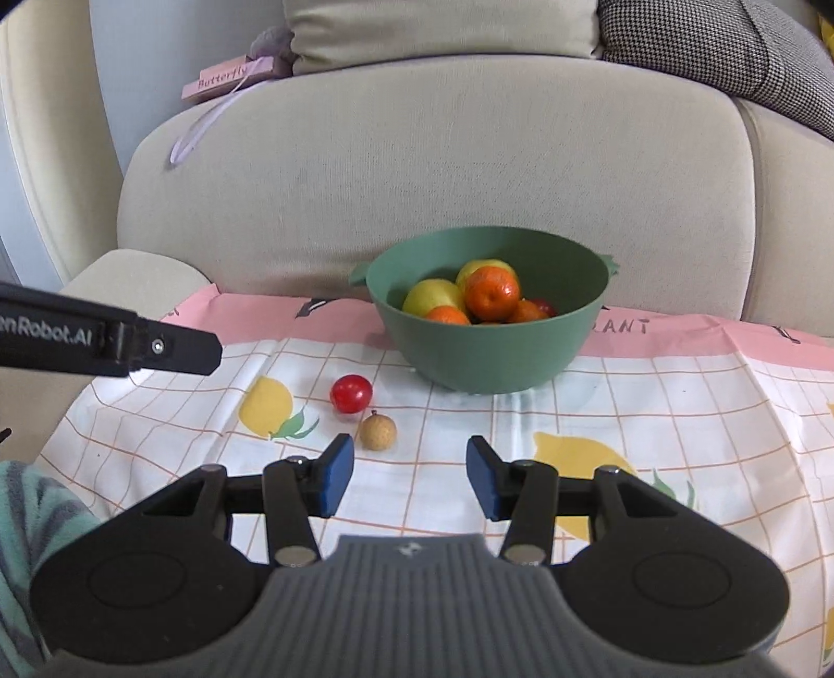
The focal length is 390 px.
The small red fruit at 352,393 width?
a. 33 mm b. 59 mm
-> a
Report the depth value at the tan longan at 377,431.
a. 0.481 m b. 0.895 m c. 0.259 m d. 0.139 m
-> c
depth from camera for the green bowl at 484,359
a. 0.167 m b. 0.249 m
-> b
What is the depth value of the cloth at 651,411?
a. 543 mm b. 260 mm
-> b
